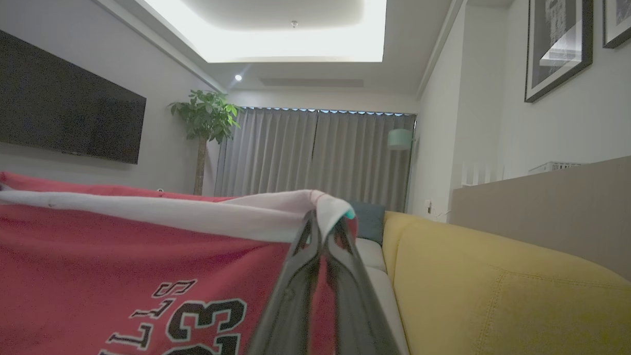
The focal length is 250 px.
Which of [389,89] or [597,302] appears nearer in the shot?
[597,302]

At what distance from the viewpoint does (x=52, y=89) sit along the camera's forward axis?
77.22 inches

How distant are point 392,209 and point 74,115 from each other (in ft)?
11.604

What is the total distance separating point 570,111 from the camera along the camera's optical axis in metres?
1.004

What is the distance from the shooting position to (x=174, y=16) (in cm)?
287.9

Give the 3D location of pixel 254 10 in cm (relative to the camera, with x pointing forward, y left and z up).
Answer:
(266.8, 61.3, 167.9)

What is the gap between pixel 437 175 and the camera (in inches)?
80.83

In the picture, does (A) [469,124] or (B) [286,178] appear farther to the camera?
(B) [286,178]

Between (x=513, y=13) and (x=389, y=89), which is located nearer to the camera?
(x=513, y=13)

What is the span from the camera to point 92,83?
2256mm

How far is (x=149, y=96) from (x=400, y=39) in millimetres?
2742

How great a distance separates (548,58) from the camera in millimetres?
1139

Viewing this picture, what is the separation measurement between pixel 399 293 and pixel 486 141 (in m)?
1.173

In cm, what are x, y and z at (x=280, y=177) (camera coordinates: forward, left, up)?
(396.6, 54.6, 0.0)

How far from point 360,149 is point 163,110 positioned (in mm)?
2588

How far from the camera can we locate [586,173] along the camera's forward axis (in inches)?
22.23

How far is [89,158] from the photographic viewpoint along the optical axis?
2.307m

